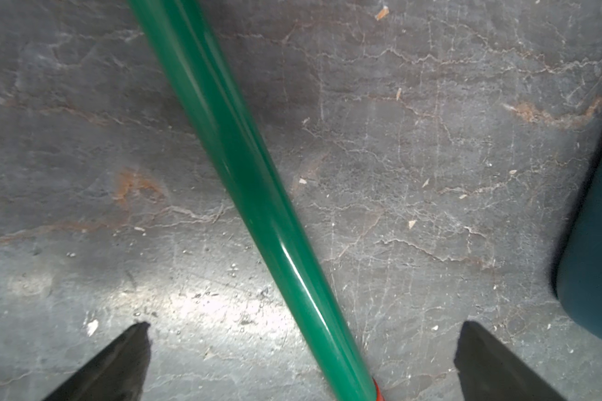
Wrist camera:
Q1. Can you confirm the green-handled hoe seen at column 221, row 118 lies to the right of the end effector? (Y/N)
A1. N

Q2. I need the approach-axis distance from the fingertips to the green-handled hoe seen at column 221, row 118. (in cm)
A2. around 4.5 cm

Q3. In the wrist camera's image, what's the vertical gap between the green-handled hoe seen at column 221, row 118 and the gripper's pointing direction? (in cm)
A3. up 5.4 cm

